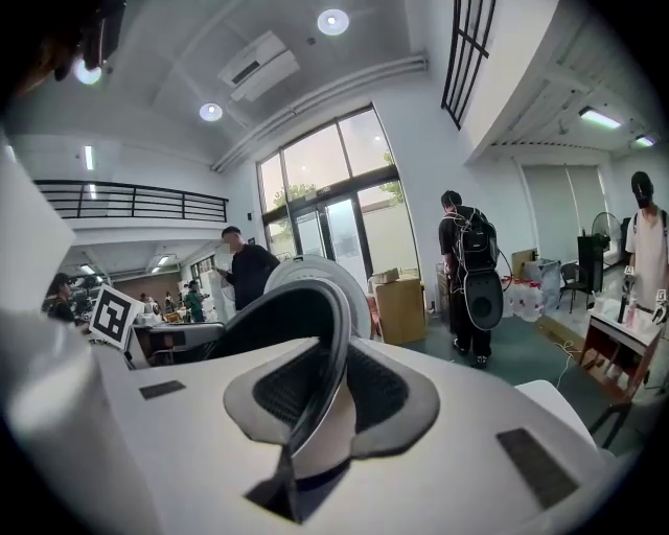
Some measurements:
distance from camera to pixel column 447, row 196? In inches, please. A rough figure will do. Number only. 50
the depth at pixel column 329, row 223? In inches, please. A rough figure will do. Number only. 134
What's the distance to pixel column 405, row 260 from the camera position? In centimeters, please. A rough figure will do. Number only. 288
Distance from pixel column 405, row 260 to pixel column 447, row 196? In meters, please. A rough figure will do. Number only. 1.74
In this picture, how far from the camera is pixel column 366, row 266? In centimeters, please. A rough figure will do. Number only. 317
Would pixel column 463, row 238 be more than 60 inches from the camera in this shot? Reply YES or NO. NO.
